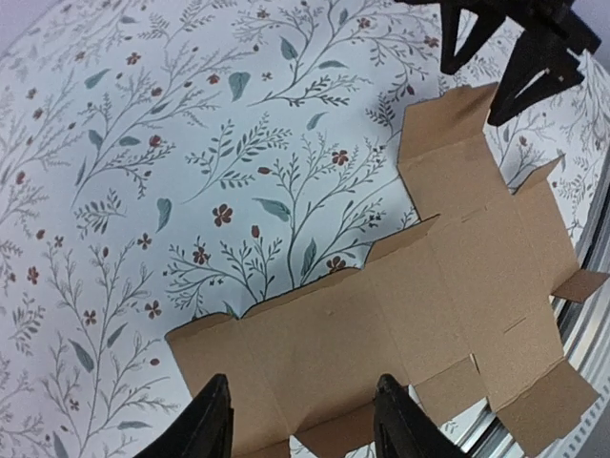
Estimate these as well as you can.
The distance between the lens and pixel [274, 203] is 9.9 in.
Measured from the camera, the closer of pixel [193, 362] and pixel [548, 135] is pixel [193, 362].
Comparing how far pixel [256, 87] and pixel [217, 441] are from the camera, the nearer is pixel [217, 441].
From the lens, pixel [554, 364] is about 8.9 in away.
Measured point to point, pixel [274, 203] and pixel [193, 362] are 5.4 in apart.
